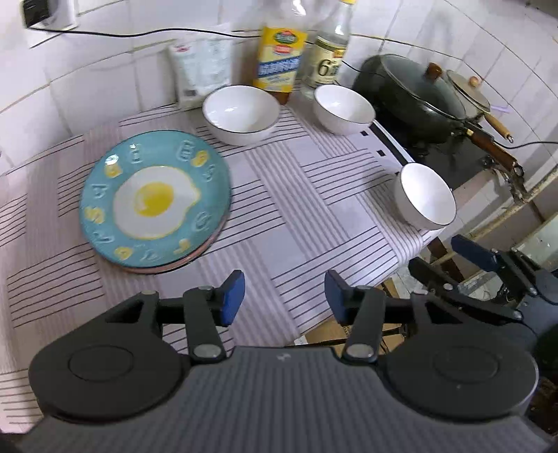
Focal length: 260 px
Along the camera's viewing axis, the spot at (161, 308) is 8.4 cm out.
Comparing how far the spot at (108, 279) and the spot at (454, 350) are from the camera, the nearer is the spot at (454, 350).
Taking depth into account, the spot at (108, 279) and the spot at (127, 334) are 24.9 cm apart.
